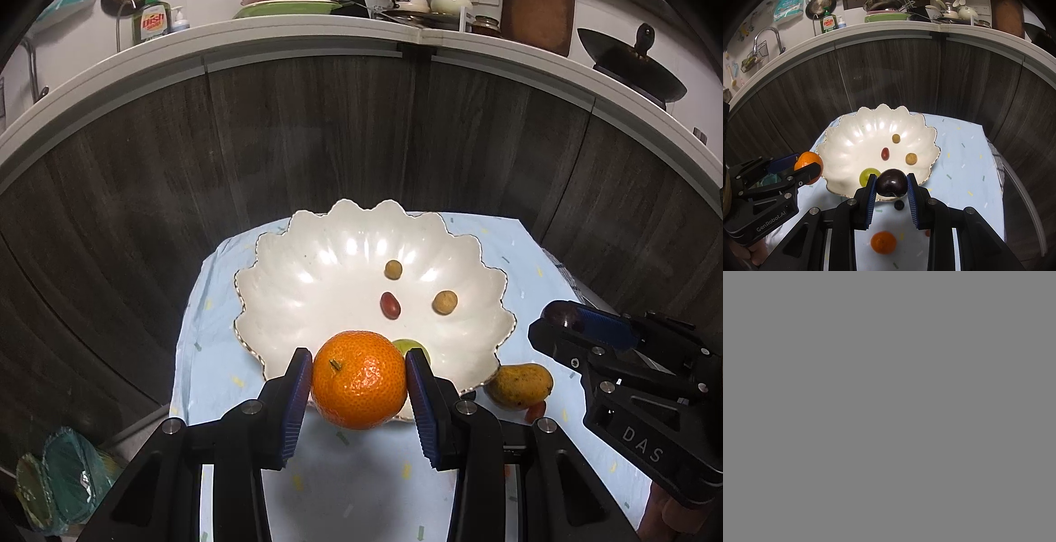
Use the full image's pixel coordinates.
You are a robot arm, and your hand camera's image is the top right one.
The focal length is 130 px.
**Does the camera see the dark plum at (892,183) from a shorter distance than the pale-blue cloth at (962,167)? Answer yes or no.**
yes

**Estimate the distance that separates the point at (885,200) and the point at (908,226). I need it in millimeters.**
about 81 mm

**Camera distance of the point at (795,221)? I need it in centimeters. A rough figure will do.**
about 20 cm

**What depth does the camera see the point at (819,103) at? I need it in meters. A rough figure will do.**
about 0.45 m

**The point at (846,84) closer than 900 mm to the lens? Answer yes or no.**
yes

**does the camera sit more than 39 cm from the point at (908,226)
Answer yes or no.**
no

